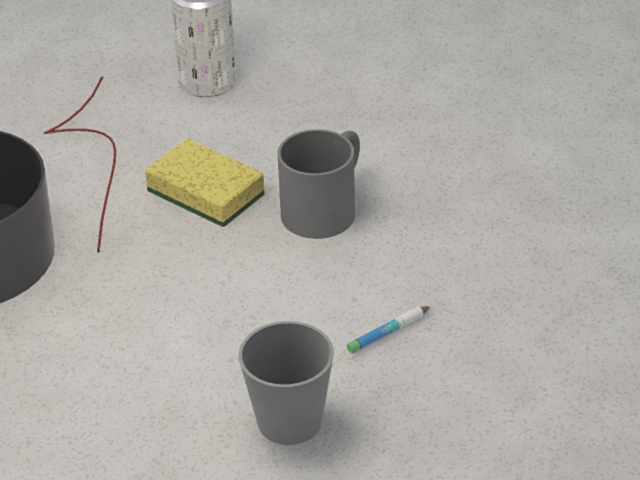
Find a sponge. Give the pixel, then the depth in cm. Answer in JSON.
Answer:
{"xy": [205, 182], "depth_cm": 171.3}

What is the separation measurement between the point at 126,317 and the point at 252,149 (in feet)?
0.936

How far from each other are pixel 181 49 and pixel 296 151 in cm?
22.9

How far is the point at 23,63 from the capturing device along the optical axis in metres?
1.941

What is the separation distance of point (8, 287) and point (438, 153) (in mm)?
477

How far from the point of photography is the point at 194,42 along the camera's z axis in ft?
6.002

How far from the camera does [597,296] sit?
5.275 feet

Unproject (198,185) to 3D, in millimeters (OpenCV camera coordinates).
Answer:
(-123, -55, 1709)

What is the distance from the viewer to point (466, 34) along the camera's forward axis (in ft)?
6.442

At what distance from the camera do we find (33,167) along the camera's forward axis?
167.0 centimetres

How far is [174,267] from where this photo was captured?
1.657 m

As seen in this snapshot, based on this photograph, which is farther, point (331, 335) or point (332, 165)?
point (332, 165)

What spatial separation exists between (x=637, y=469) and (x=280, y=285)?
0.395 metres

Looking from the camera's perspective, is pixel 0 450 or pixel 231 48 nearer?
pixel 0 450

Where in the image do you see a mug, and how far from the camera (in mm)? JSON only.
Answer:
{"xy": [318, 193], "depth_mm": 1648}

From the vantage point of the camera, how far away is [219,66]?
1.854 metres

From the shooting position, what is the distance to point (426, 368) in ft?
5.048

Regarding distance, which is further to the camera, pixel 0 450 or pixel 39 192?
pixel 39 192

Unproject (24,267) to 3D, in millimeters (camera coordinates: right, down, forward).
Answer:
(-283, 26, 1619)
